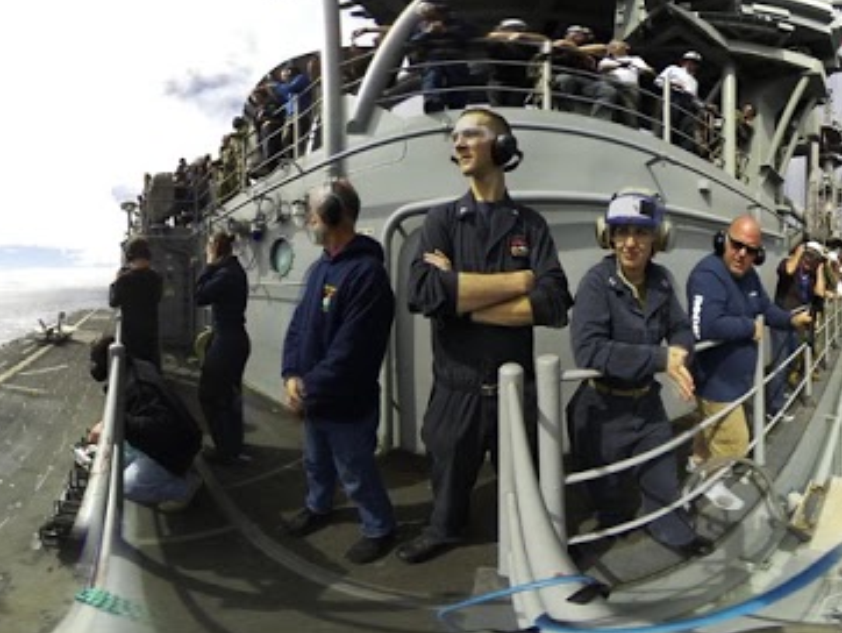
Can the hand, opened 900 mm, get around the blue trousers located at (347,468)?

yes

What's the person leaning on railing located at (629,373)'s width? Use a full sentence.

The person leaning on railing located at (629,373) measures 51.7 cm across.

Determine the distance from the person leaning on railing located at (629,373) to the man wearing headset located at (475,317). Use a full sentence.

A straight line from the person leaning on railing located at (629,373) to the man wearing headset located at (475,317) would be 76.0 cm long.

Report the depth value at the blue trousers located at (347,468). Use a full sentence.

Measured from the camera, the blue trousers located at (347,468) is 390.9 cm away.

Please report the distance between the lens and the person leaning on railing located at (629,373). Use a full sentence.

In this image, the depth of the person leaning on railing located at (629,373) is roughly 380.4 cm.

